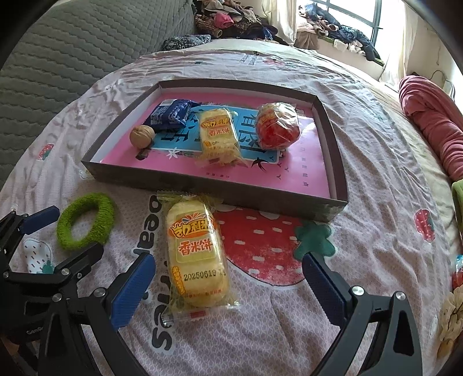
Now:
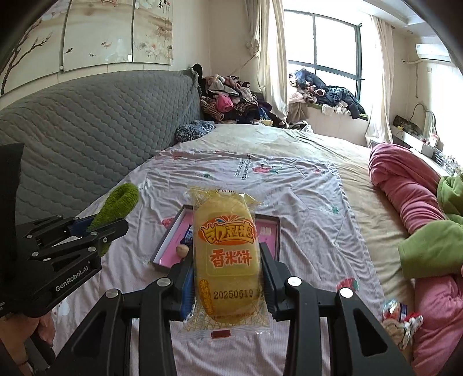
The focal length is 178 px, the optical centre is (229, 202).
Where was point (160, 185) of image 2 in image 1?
[134, 79]
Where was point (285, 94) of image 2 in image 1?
[293, 22]
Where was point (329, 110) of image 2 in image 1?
[341, 46]
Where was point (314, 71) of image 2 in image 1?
[326, 9]
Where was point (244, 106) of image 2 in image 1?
[246, 24]
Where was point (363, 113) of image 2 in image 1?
[378, 58]
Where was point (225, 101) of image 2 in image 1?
[224, 18]
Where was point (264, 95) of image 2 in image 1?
[269, 20]
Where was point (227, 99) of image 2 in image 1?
[226, 16]
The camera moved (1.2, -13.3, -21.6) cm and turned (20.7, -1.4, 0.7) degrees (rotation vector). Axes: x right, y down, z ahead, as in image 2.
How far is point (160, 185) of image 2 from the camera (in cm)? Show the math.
Match in image 1: (134, 79)
Lens distortion: too large to triangulate
Depth ≈ 70.0 cm
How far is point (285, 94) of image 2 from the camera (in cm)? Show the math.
Match in image 1: (293, 22)
Lens distortion: too large to triangulate
Depth ≈ 202.3 cm
